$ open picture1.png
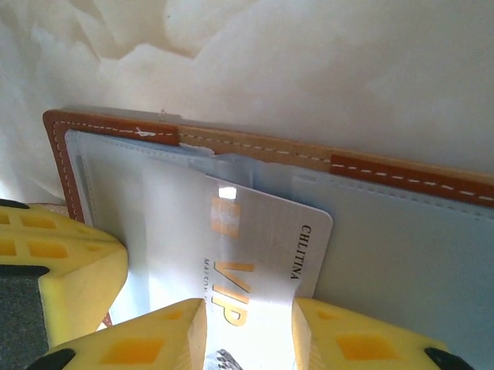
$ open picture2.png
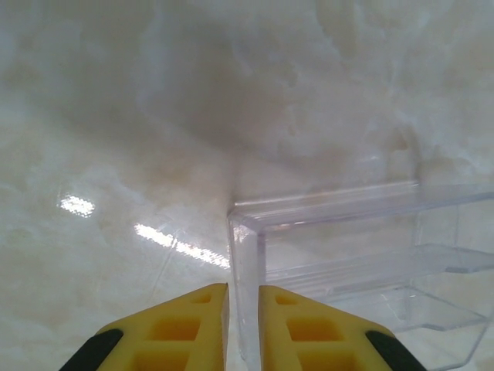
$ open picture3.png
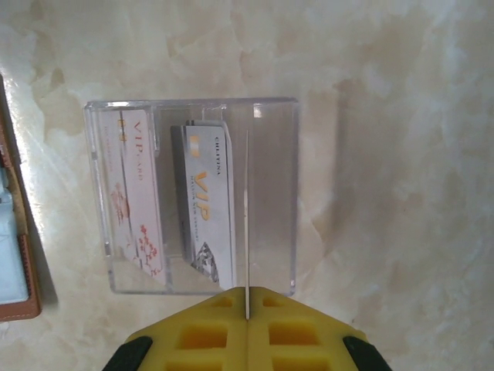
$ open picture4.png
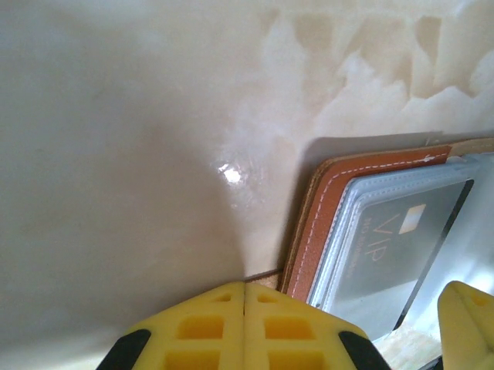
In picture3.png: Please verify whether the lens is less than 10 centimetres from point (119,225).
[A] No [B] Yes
[A] No
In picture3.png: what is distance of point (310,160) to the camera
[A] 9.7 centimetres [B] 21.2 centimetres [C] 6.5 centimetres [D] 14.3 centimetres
[B] 21.2 centimetres
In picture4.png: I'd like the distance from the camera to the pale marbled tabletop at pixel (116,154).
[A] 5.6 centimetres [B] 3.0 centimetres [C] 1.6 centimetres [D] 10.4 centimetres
[A] 5.6 centimetres
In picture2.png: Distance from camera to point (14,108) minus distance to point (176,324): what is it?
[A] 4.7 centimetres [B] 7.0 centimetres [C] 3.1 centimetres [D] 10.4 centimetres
[A] 4.7 centimetres
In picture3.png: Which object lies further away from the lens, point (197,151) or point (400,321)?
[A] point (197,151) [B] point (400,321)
[B] point (400,321)
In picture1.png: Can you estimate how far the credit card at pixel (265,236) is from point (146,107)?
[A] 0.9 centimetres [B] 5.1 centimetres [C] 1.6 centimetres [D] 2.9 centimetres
[B] 5.1 centimetres
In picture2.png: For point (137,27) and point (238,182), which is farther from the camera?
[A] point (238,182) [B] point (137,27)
[A] point (238,182)
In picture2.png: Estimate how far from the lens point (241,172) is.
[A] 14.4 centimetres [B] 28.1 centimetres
[A] 14.4 centimetres
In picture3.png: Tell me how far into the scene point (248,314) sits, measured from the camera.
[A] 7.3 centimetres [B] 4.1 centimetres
[A] 7.3 centimetres
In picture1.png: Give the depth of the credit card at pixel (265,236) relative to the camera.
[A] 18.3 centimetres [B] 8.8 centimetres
[B] 8.8 centimetres
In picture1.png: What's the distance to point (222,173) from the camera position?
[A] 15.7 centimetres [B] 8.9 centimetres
[B] 8.9 centimetres
